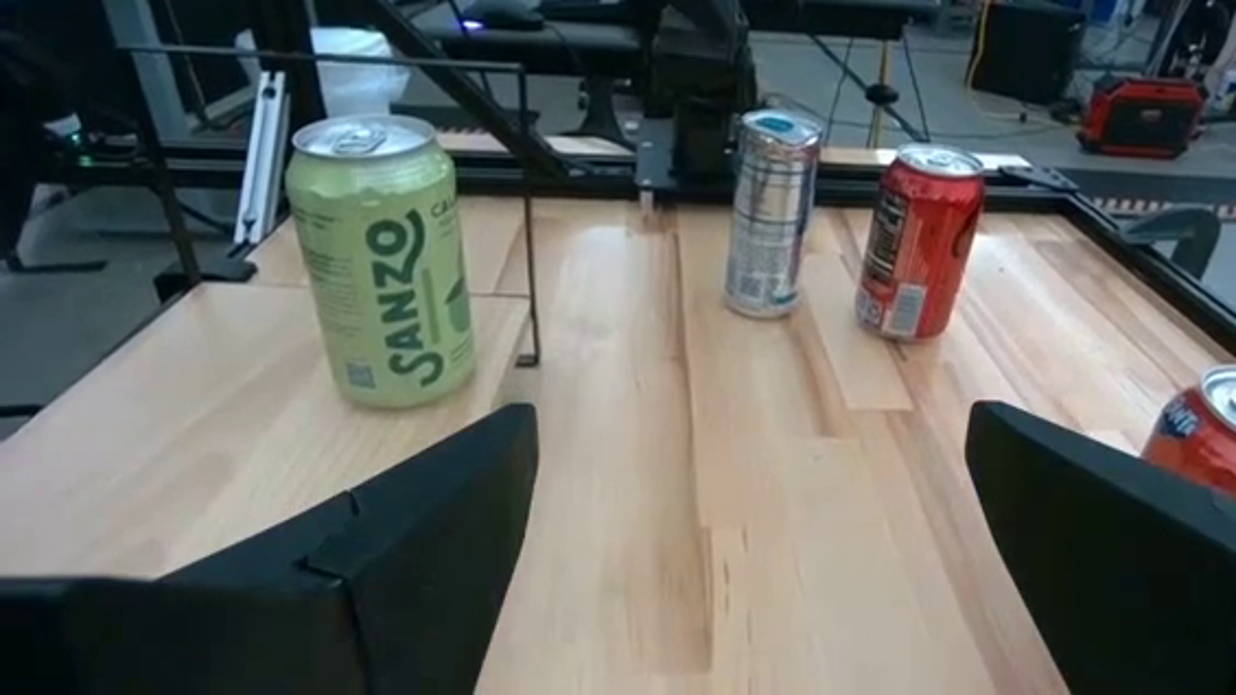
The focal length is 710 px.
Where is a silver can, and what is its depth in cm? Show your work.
Position in the image: (779, 136)
Edges: (758, 314), (783, 113)
Apparent size = √((783 - 758)² + (314 - 113)²) = 203 px
Real size ≈ 13.7 cm
Distance from the camera = focal length · real size / apparent size = 710 · 13.7 / 203 = 47.9 cm
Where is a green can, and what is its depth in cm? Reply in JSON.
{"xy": [372, 180], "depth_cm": 27.4}
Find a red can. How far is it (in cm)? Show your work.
Position in the image: (930, 184)
Edges: (896, 337), (943, 148)
Apparent size = √((943 - 896)² + (337 - 148)²) = 195 px
Real size ≈ 12.7 cm
Distance from the camera = focal length · real size / apparent size = 710 · 12.7 / 195 = 46.2 cm
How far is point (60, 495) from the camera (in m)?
0.28
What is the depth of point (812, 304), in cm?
52.4
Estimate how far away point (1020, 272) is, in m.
0.59
